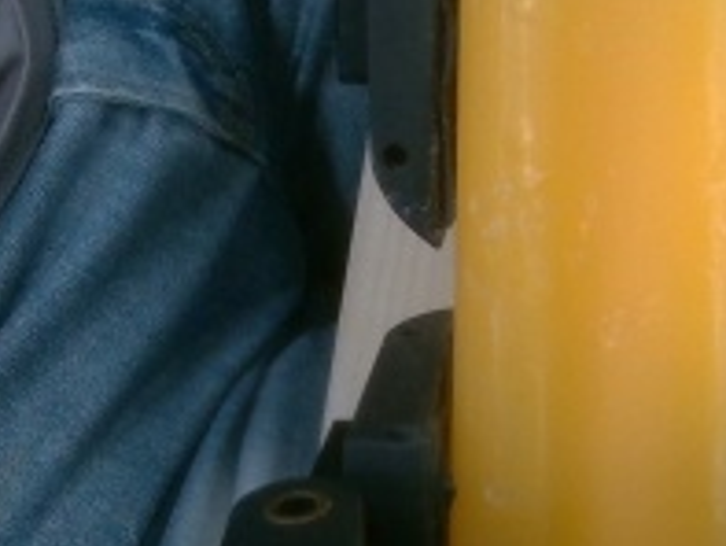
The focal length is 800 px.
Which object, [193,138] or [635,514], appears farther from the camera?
[193,138]

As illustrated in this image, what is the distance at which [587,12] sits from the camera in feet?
0.231

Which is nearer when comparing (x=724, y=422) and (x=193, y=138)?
(x=724, y=422)

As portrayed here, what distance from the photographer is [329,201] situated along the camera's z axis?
0.884ft

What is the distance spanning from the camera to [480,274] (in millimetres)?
75

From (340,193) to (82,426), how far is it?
103 millimetres

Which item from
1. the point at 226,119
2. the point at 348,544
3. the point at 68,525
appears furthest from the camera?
the point at 226,119

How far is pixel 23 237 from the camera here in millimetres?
231

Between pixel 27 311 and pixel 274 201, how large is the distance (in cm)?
7.7

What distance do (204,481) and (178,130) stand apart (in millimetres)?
101

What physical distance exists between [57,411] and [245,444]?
50mm

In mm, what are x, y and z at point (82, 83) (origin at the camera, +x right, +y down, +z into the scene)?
(-75, -52, 239)

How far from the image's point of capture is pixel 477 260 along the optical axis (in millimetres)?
75

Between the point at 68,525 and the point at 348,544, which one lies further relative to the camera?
the point at 68,525

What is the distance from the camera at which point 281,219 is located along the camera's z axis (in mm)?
265

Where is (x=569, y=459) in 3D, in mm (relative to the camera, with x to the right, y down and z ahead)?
(18, 17, 69)

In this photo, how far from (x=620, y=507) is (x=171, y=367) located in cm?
19.2

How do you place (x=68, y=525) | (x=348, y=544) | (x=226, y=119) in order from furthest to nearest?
(x=226, y=119), (x=68, y=525), (x=348, y=544)

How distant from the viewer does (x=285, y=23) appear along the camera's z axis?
0.274 meters

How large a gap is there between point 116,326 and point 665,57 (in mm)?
195

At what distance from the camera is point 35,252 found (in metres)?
0.232

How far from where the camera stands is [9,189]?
23.2cm

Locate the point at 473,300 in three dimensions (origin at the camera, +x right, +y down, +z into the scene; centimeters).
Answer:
(1.1, 0.3, 7.6)
